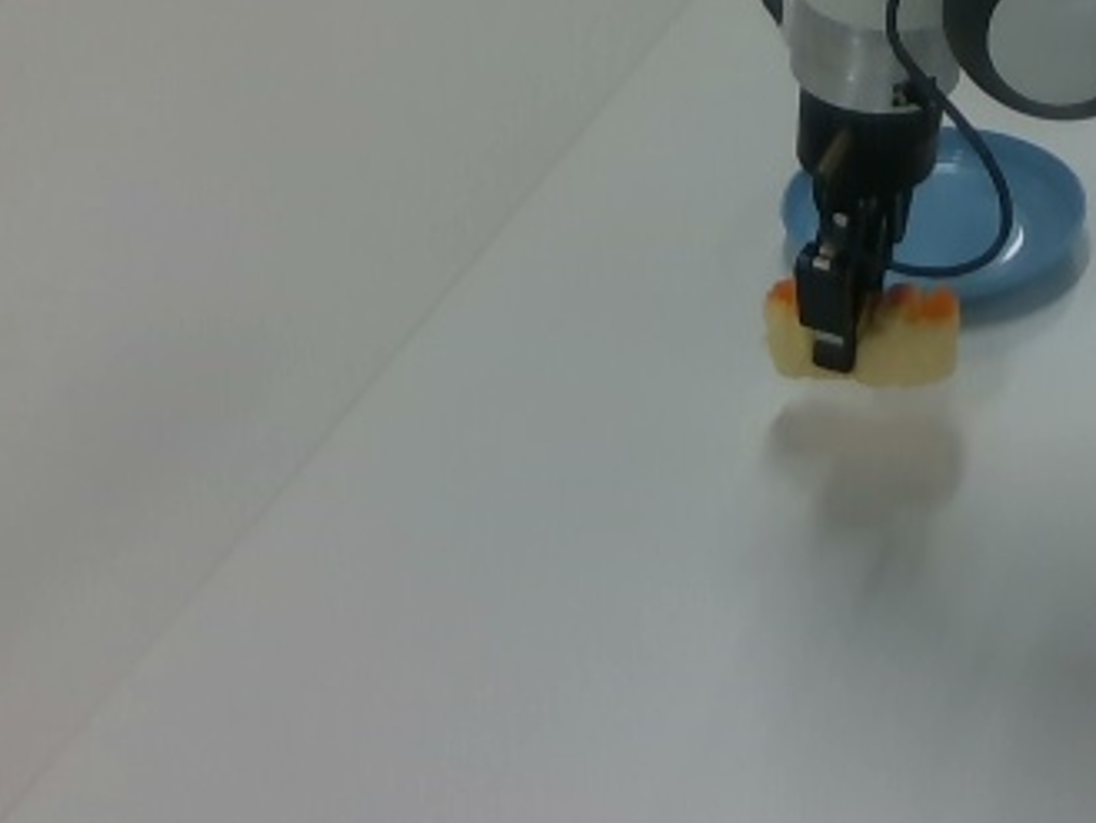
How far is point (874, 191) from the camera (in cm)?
103.7
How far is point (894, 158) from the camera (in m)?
1.02
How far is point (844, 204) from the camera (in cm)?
104.3
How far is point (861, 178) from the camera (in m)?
1.03
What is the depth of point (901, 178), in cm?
103.5
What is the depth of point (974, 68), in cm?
89.2
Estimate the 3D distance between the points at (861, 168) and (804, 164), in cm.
3.5
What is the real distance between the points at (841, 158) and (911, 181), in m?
0.04
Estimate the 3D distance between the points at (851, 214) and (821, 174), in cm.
2.6
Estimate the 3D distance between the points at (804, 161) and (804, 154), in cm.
0.4
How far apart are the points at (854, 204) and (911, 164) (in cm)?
3.6
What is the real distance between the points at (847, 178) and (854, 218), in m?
0.02
